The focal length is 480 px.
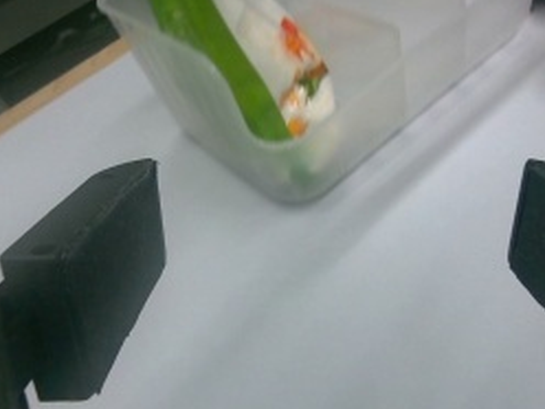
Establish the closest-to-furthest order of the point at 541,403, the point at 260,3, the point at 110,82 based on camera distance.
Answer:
the point at 541,403 < the point at 260,3 < the point at 110,82

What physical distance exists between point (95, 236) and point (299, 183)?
0.544ft

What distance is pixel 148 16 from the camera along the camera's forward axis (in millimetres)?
278

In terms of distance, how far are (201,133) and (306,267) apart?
10.5 centimetres

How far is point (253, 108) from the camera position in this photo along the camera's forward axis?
21.1 cm

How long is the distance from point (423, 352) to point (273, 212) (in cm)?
10.6

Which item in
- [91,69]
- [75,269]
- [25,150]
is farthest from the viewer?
[91,69]

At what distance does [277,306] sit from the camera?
0.708ft

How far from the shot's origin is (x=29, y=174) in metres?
0.33

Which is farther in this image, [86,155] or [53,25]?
[53,25]

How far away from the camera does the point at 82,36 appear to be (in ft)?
6.69

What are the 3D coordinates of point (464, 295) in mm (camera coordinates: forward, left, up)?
(196, -82, -39)

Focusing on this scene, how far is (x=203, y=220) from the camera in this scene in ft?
0.86

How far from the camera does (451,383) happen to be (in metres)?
0.17

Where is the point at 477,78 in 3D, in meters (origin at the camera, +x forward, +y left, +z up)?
(0.284, -0.127, 0.078)

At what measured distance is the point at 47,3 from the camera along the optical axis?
5.181 feet

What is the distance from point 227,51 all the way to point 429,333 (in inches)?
5.53

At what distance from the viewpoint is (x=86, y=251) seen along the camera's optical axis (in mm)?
75

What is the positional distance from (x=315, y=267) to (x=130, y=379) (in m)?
0.09

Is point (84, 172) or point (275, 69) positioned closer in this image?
point (275, 69)

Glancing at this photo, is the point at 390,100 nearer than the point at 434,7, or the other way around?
the point at 390,100

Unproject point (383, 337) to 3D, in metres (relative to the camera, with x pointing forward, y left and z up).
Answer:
(0.194, -0.046, -0.055)

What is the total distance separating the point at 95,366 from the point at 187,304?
15.3 cm
